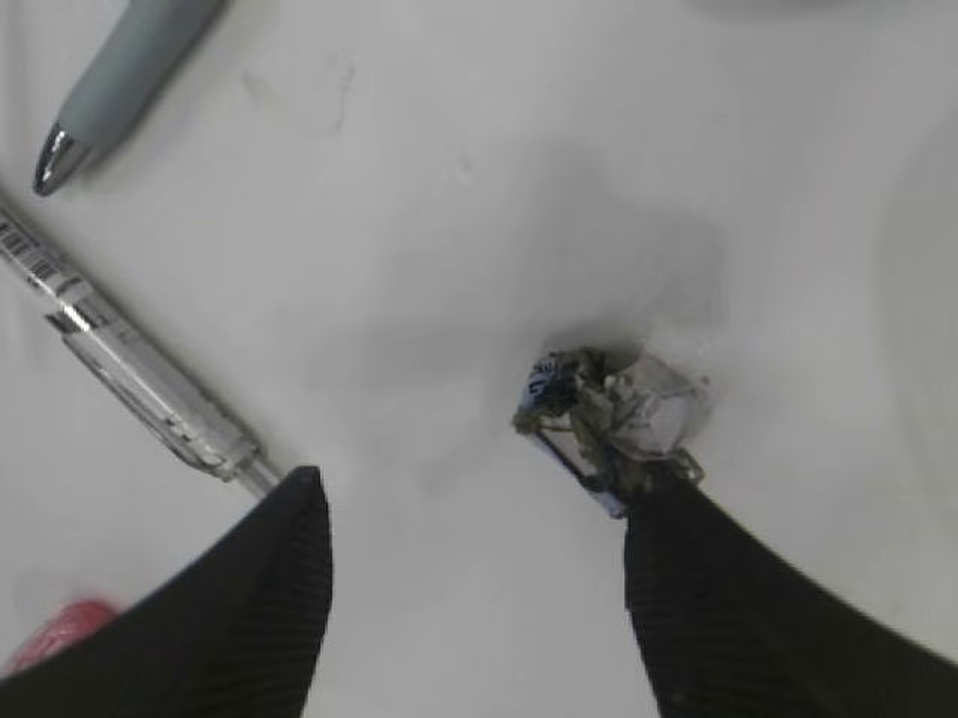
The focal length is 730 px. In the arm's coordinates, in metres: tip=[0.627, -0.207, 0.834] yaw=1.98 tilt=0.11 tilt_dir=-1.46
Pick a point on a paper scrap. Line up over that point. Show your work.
Paper scrap: pixel (612, 421)
Where the gripper would land: (490, 370)
Error right in the picture ≈ 0.025 m
Error up in the picture ≈ -0.001 m
Picture right, in the arm's axes = (cos(yaw), sin(yaw)) = (cos(1.98), sin(1.98)) = (-0.398, 0.917)
Picture up, in the arm's axes = (-sin(yaw), cos(yaw)) = (-0.917, -0.398)
Move = error right × picture right + error up × picture up = 0.025 × (-0.398, 0.917) + (-0.001) × (-0.917, -0.398) = (-0.009, 0.023) m
Goal = tip + move = (0.627, -0.207) + (-0.009, 0.023) = (0.618, -0.184) m
Distance to move = √((-0.009)² + 0.023²) = 0.025 m
Already lined up (within 0.02 m)? 0.025 ≥ 0.02, so no
